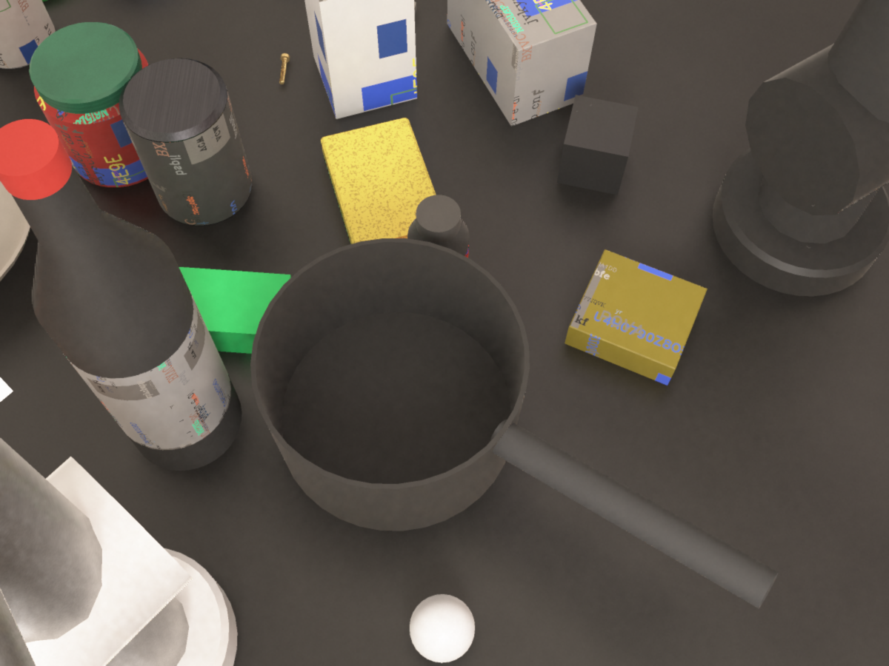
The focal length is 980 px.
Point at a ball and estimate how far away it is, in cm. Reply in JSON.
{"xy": [441, 628], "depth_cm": 57.7}
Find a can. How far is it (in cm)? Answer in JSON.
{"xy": [187, 140], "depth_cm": 66.0}
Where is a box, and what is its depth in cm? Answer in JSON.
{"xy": [636, 317], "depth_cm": 68.6}
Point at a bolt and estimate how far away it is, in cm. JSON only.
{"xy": [284, 66], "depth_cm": 81.9}
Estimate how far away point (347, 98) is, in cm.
78.3
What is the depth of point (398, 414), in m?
0.677
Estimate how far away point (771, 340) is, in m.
0.710
